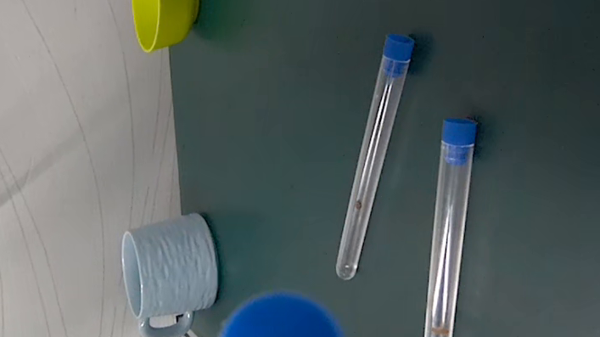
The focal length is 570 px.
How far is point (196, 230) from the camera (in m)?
0.625
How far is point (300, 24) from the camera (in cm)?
42.1
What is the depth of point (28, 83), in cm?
67.9
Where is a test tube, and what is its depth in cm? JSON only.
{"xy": [399, 44], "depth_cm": 31.2}
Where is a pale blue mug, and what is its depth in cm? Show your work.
Location: (166, 253)
Edges: (159, 222), (184, 332)
Size in pixels = sqrt((184 - 159)^2 + (332 - 222)^2) = 113 px
True size: about 13.0 cm
Distance = focal length * true size / size in pixels = 570 * 13.0 / 113 = 65.6 cm
